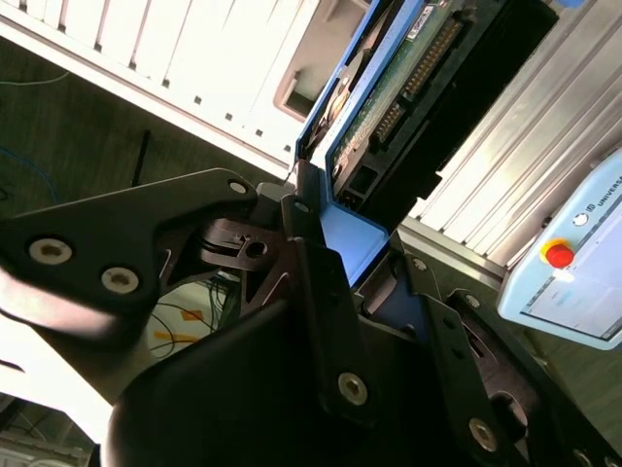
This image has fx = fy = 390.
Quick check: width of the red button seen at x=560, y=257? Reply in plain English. 0.030 m
